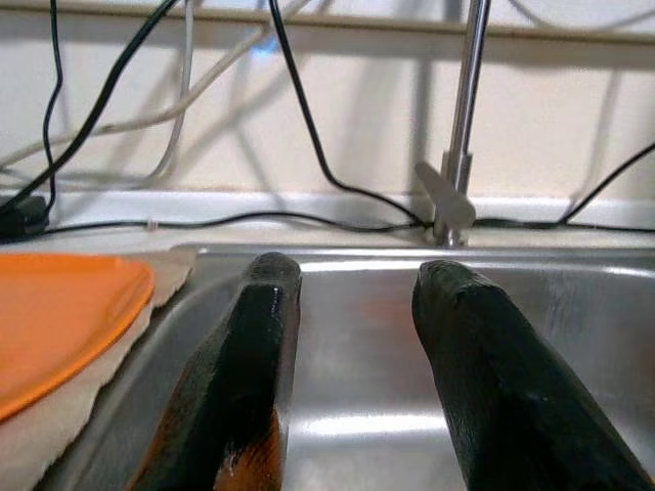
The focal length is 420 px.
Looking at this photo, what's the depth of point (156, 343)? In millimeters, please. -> ~225 millimeters
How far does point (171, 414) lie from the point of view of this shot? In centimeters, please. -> ~5.7 centimeters
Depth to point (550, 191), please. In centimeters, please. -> ~47.5 centimeters
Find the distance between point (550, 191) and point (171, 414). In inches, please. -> ~20.0 inches
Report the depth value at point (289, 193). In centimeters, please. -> ~44.3 centimeters
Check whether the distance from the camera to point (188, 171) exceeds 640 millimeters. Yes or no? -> no
